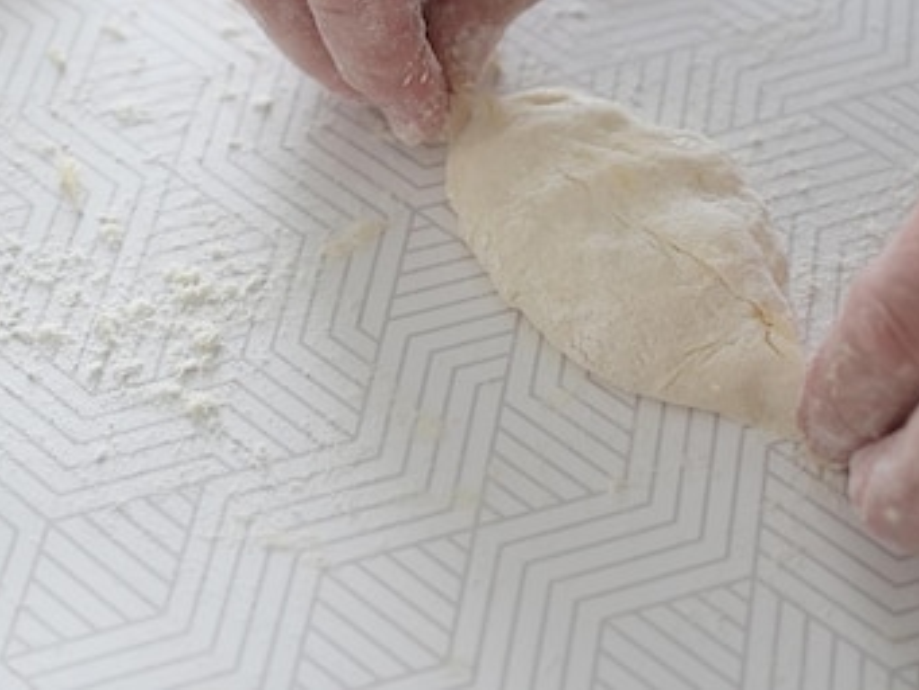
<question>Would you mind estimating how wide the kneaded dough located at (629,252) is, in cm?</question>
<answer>6.2 centimeters.</answer>
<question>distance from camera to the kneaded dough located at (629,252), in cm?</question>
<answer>65.4 centimeters.</answer>
